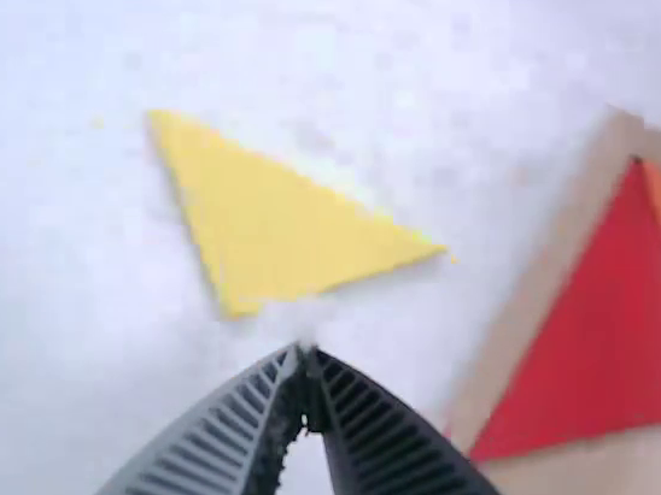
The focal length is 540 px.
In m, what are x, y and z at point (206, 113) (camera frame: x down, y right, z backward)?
(-0.041, -0.038, -0.169)

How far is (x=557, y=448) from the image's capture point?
0.504 feet

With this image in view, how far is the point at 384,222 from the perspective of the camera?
0.532 ft

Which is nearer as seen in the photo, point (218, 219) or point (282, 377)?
point (282, 377)

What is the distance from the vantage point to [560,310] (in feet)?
0.50

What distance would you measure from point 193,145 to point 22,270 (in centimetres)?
6.7

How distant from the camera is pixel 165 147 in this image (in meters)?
0.17

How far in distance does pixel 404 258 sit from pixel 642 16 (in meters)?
0.10

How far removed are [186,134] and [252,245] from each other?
0.131 feet

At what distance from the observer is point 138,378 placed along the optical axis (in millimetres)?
167

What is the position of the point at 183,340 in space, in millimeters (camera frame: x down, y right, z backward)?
(28, -45, -167)

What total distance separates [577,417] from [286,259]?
94 millimetres

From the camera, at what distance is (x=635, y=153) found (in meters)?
0.15

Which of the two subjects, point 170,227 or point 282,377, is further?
point 170,227

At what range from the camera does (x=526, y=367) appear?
0.15 m

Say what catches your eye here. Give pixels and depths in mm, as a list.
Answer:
- yellow triangle (269, 223): 165 mm
- tray (554, 277): 157 mm

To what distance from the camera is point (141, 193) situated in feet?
0.56
